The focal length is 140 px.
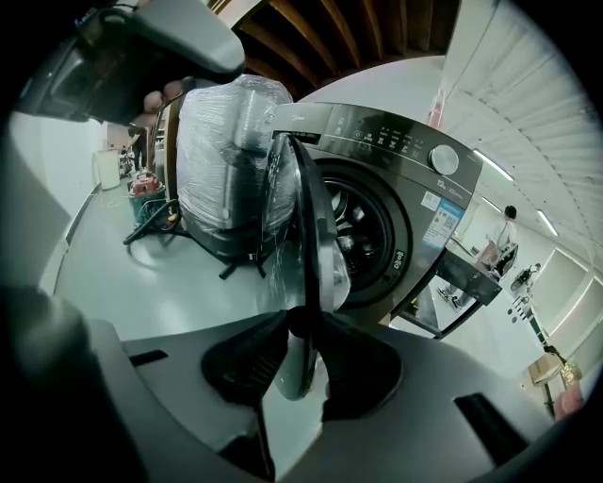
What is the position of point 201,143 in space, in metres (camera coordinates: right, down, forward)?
(-0.538, -0.516, 0.554)

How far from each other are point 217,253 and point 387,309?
94.4 cm

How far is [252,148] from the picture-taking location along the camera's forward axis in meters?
0.637

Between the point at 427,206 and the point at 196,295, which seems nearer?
the point at 427,206

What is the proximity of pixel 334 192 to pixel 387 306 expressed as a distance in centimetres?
38.3

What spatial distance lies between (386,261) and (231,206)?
2.478ft

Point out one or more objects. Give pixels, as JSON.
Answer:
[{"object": "blue-and-white sticker", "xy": [444, 219]}]

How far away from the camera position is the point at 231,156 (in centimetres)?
58.5

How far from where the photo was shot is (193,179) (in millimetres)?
662

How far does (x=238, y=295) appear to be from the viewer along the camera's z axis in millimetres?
709

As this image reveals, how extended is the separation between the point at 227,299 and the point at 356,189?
2.528 ft

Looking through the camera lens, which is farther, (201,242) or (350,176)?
(201,242)

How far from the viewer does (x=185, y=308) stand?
0.552 metres

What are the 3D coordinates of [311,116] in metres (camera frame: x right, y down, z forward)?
(0.018, -0.343, 0.311)

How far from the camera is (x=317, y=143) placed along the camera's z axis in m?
0.330

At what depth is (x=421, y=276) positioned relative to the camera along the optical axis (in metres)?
0.312

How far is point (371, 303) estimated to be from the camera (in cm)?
41.6

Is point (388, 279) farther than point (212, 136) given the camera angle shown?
No
